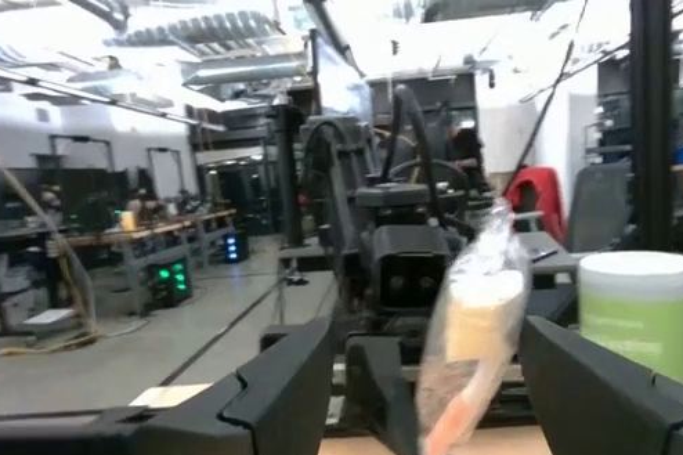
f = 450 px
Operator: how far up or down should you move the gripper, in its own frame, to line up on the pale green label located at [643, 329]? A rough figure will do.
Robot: 16 cm down
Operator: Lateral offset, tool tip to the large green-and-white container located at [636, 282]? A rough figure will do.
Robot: 23 cm right
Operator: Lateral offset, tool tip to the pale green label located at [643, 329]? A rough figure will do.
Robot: 24 cm right
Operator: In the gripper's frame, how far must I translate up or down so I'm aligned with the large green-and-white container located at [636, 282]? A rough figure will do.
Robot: 12 cm down
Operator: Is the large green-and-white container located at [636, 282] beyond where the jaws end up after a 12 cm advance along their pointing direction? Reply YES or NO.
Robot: YES
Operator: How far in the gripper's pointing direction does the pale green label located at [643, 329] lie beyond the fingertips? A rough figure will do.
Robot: around 28 cm
